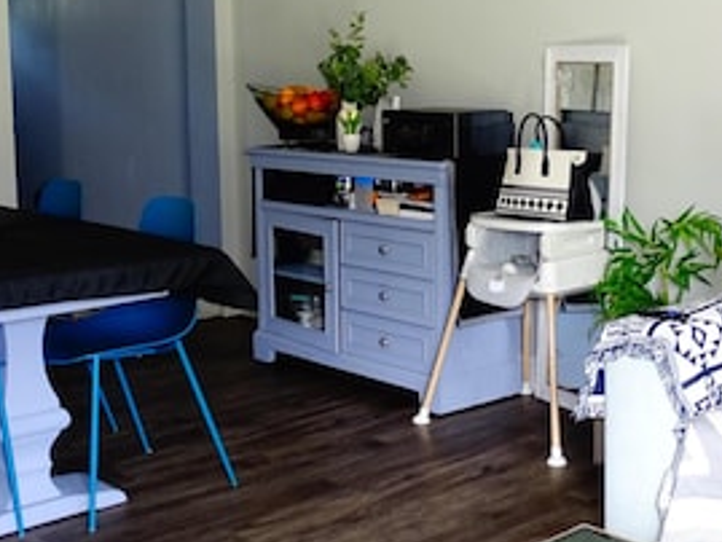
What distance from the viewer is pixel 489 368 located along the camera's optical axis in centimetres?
454

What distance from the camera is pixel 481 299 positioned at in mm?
4255

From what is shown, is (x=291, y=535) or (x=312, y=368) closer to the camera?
(x=291, y=535)

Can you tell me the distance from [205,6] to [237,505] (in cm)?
301

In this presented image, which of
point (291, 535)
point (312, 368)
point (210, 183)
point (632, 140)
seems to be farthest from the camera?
point (210, 183)

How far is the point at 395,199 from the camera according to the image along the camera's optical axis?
4488 millimetres

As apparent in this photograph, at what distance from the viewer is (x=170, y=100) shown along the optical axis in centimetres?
614

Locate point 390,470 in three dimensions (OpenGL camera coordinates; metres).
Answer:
(0.10, -0.64, -3.86)

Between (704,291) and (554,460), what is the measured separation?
76cm

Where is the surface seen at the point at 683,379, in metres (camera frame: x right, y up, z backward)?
(0.78, -0.26, -2.86)

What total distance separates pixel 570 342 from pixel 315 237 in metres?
1.14

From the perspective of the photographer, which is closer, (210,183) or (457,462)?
(457,462)

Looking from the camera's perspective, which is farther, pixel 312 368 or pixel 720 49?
pixel 312 368

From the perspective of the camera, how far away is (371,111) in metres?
5.09

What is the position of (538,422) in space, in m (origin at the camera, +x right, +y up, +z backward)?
(0.65, -0.55, -4.32)

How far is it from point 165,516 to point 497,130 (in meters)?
1.88

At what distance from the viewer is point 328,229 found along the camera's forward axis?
4.74m

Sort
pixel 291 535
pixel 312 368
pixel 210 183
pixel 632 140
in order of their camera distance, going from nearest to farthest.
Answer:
1. pixel 291 535
2. pixel 632 140
3. pixel 312 368
4. pixel 210 183

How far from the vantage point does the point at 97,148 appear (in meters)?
6.41

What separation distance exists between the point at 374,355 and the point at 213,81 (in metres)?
1.94

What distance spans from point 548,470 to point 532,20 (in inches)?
66.3

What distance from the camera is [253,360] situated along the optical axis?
17.1 ft

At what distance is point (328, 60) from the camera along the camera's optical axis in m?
5.03
